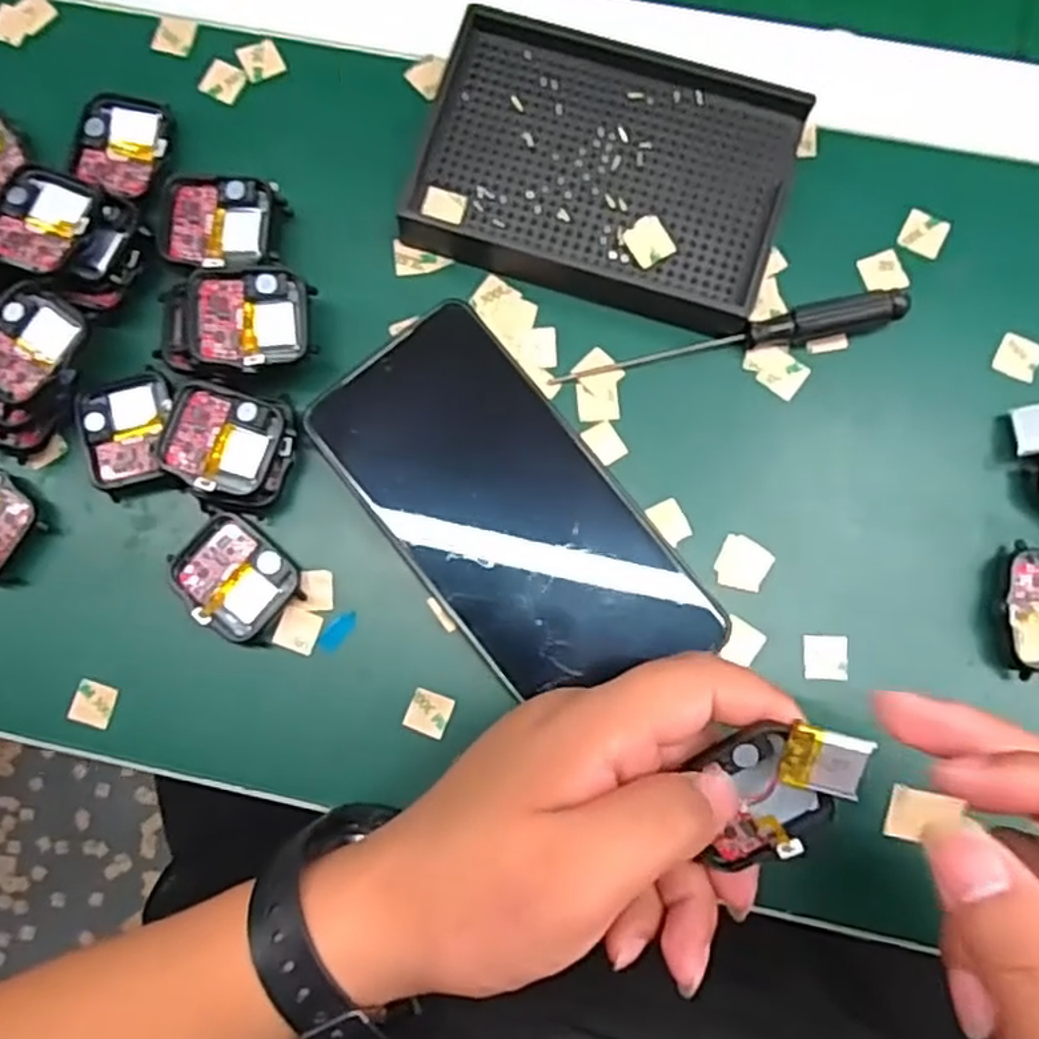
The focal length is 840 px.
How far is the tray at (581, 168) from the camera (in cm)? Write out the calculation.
Edges: (431, 118), (781, 218)
Physical span across the line of sight ≈ 14.0 cm
Span in the image = √((781 - 431)² + (218 - 118)²) = 364 px
Depth = focal length × physical span / span in the image = 840 × 14.0 / 364 = 32.3 cm
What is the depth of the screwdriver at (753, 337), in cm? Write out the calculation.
Edges: (556, 379), (910, 307)
Physical span across the line of sight ≈ 13.5 cm
Span in the image = √((910 - 556)² + (379 - 307)²) = 361 px
Depth = focal length × physical span / span in the image = 840 × 13.5 / 361 = 31.4 cm
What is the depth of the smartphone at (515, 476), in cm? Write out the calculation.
Edges: (434, 308), (718, 653)
Physical span across the line of sight ≈ 16.5 cm
Span in the image = √((718 - 434)² + (653 - 308)²) = 447 px
Depth = focal length × physical span / span in the image = 840 × 16.5 / 447 = 31.0 cm
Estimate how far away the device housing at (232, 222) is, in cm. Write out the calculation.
Edges: (164, 216), (287, 216)
Physical span across the line of sight ≈ 4.8 cm
Span in the image = 287 - 164 = 123 px
Depth = focal length × physical span / span in the image = 840 × 4.8 / 123 = 32.8 cm
